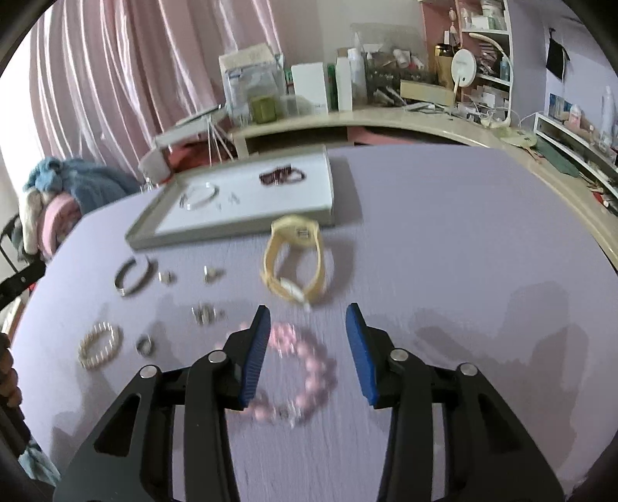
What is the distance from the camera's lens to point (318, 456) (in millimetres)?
108

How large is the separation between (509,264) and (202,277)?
0.322 metres

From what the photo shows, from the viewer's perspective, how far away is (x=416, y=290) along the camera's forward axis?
0.185 meters

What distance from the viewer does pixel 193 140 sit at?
850 mm

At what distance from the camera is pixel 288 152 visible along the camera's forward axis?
37.8 centimetres

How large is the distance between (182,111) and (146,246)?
3.158 feet

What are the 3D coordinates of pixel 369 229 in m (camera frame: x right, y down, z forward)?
(0.064, -0.024, 0.247)

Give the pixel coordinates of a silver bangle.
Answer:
[199, 195]

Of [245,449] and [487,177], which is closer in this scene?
[245,449]

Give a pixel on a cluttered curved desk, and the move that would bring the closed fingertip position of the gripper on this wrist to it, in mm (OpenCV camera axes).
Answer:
(386, 116), offset (245, -464, 509)

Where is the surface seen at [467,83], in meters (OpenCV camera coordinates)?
(0.586, -0.623, 0.565)

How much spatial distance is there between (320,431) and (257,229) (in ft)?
0.668

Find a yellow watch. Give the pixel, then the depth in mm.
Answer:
(296, 259), 231 mm

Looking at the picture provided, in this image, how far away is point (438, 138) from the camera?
1.910 feet

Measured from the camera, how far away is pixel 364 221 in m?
0.257

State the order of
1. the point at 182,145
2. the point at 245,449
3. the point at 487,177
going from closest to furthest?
the point at 245,449, the point at 487,177, the point at 182,145

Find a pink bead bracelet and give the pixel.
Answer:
(297,377)

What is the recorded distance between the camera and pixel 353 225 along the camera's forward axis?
10.05 inches

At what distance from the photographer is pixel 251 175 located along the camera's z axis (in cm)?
38.3

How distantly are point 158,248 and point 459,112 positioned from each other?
953 mm

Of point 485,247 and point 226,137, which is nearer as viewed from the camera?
point 485,247

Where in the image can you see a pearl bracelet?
(99, 346)

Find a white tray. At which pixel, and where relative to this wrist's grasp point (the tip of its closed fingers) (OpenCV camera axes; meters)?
[247, 222], offset (-0.066, -0.068, 0.118)
